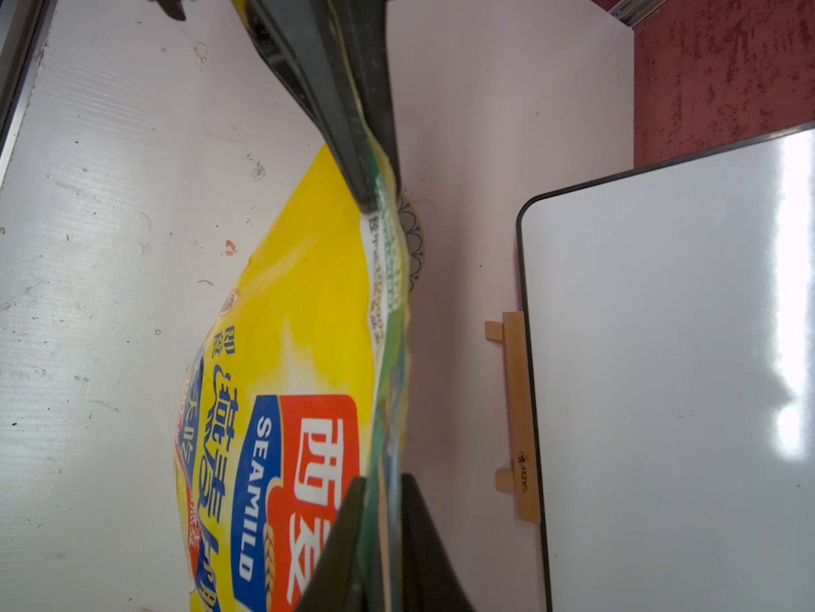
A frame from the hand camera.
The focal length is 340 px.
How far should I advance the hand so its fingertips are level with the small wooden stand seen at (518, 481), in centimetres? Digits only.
16.7
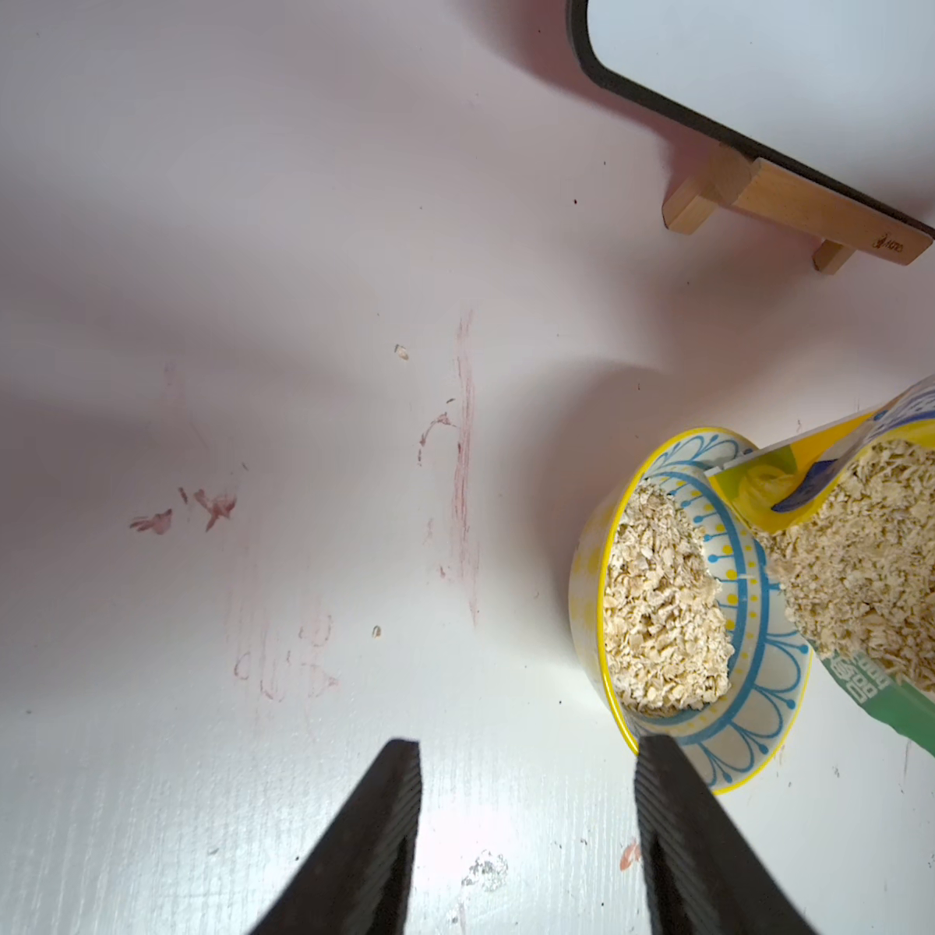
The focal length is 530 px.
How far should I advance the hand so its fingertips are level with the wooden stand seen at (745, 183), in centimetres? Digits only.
19.5
